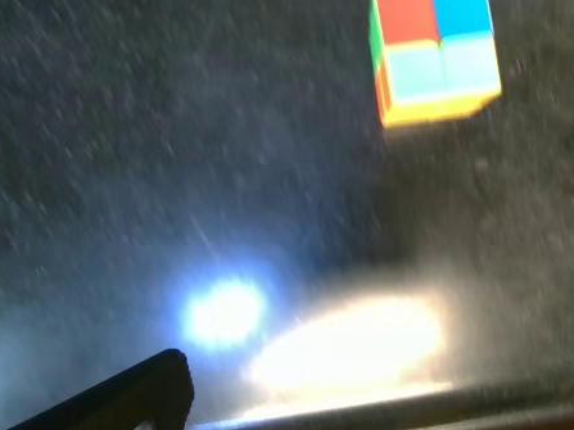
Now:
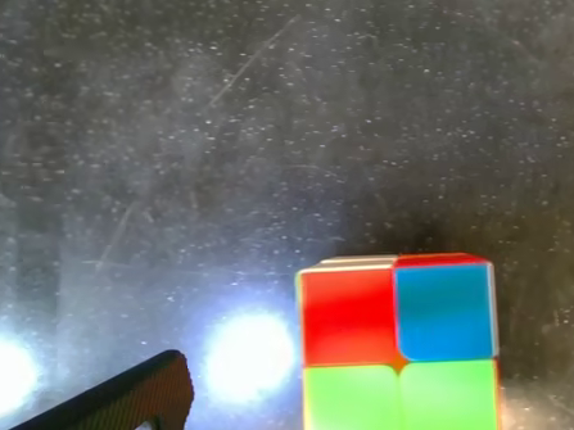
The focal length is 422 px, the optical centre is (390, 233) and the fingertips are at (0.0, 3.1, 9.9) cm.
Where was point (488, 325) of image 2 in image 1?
[486, 8]
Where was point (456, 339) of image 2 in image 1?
[468, 17]
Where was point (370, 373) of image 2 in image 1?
[423, 46]
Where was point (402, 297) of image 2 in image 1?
out of view
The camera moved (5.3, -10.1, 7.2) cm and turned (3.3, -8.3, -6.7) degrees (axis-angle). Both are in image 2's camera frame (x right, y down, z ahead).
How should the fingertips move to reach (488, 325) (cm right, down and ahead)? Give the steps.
In image 1: (486, 8)
Lens distortion: small
With the camera's turn undone = (486, 8) rotated by (-3.3, 8.3, 6.7) degrees = (574, 45)
Parallax in y = 45 - 325 = -280 px
Pixels from centre = 45 - 233 = -188 px
Depth = (focal length · move down - pixels from centre · move ahead) / parallax = (422 · (-10.1) - (-188) · 7.2) / (-280) = (-4262.2 - (-1353.6)) / (-280) = -2908.6 / (-280) = 10.4 cm
Right of the camera = (x - centre x) · depth / focal length = (488 - 390) · 10.4 / 422 = 2.4 cm
Down from the camera = (y - centre y) · depth / focal length = (325 - 233) · 10.4 / 422 = 2.3 cm
From the fingertips = (right, down, depth) - fingertips = (2.4, 2.3, 10.4) - (0.0, 3.1, 9.9) = (2.4, -0.8, 0.5) cm
If I closed now, would that point be between the fingertips? maybe
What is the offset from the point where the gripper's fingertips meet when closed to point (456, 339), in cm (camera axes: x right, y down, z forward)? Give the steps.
In image 1: (468, 17)
Lens distortion: small
With the camera's turn undone = (468, 17) rotated by (-3.3, 8.3, 6.7) degrees = (554, 53)
Parallax in y = 53 - 339 = -286 px
Pixels from centre = 53 - 233 = -180 px
Depth = (focal length · move down - pixels from centre · move ahead) / parallax = (422 · (-10.1) - (-180) · 7.2) / (-286) = (-4262.2 - (-1296)) / (-286) = -2966.2 / (-286) = 10.4 cm
Right of the camera = (x - centre x) · depth / focal length = (456 - 390) · 10.4 / 422 = 1.6 cm
Down from the camera = (y - centre y) · depth / focal length = (339 - 233) · 10.4 / 422 = 2.6 cm
From the fingertips = (right, down, depth) - fingertips = (1.6, 2.6, 10.4) - (0.0, 3.1, 9.9) = (1.6, -0.5, 0.5) cm
If I closed now, would that point be between the fingertips? maybe
